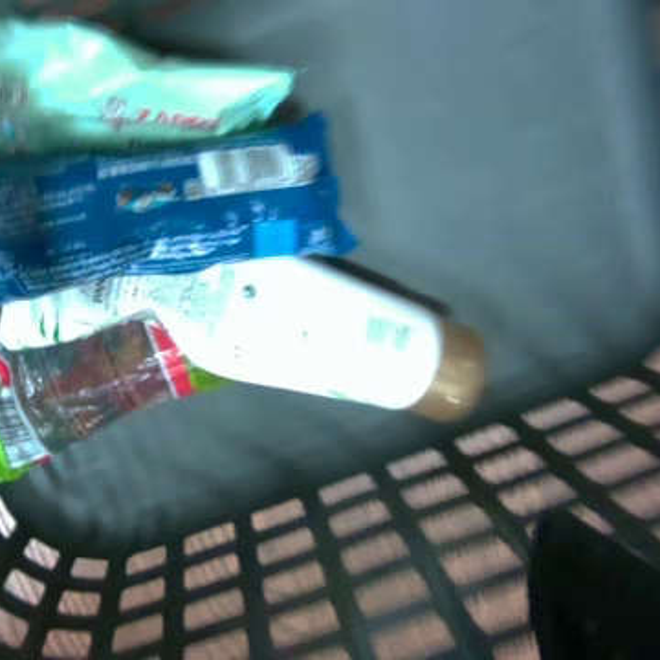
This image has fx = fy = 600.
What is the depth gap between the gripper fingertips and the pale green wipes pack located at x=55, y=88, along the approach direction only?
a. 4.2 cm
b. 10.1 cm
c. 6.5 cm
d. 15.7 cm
d. 15.7 cm

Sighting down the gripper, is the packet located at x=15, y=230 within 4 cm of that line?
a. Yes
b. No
b. No

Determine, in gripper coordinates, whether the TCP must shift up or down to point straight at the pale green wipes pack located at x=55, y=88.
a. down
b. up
b. up

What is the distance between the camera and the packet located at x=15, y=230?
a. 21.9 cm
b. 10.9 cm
a. 21.9 cm

